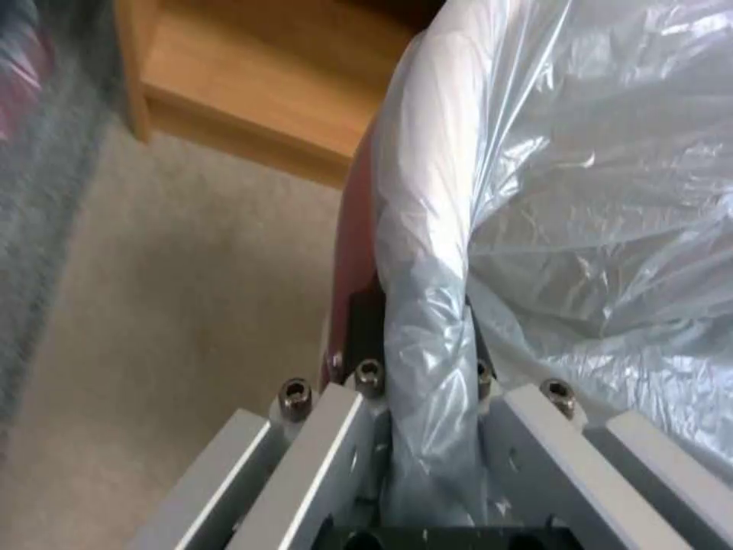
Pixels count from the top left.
Depth comparison between the point at (453, 490) and the point at (217, 57): which is farther? Answer: The point at (217, 57).
Distance of the point at (40, 154) from the lens? Answer: Approximately 367 millimetres.
I'd like the distance from the camera to the point at (123, 277). Answer: Approximately 363 millimetres.
Given the point at (50, 414) and the point at (442, 457), return the one closer to the camera. Answer: The point at (442, 457).
How far away from the viewer does the point at (146, 427) sit? Answer: Approximately 338 millimetres.
